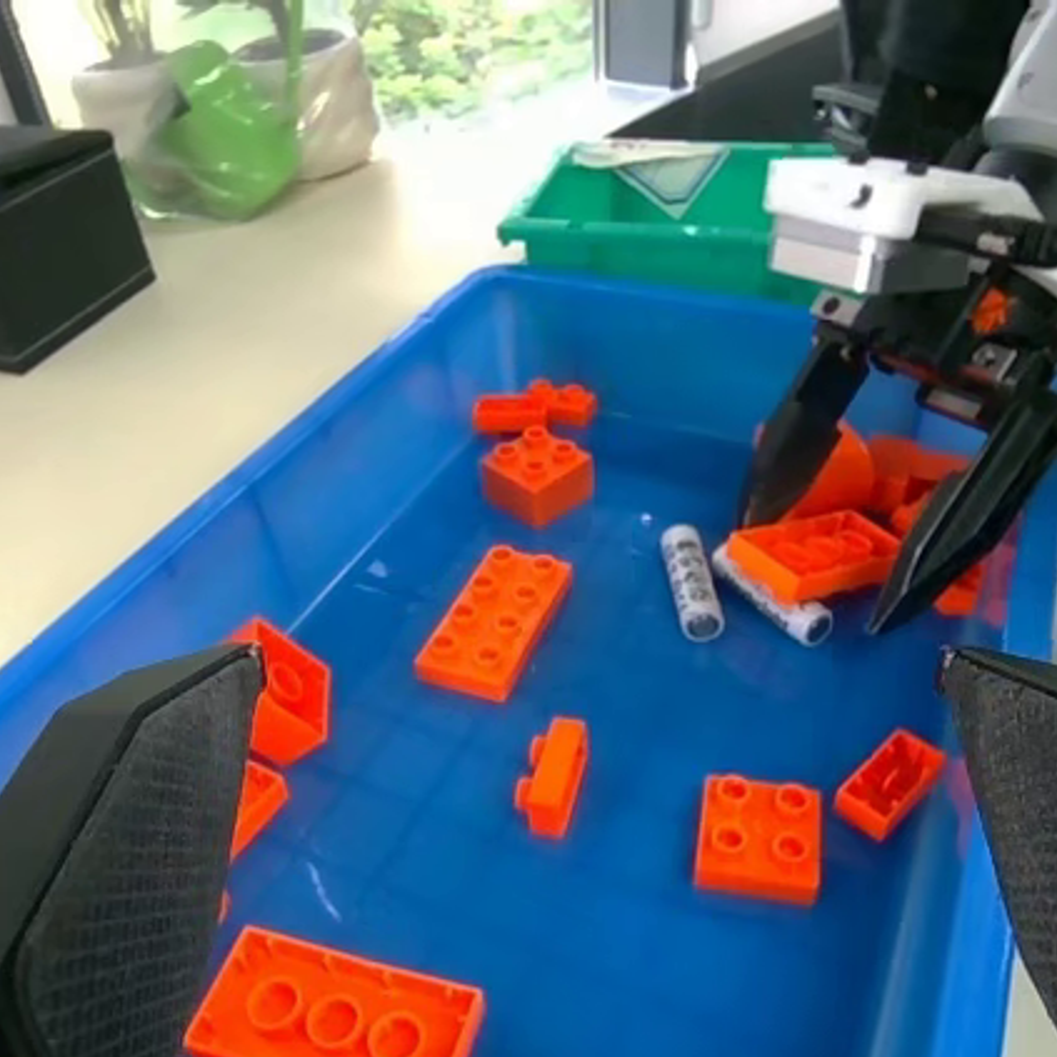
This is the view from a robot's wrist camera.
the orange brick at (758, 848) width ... 29 mm
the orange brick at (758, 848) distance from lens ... 240 mm
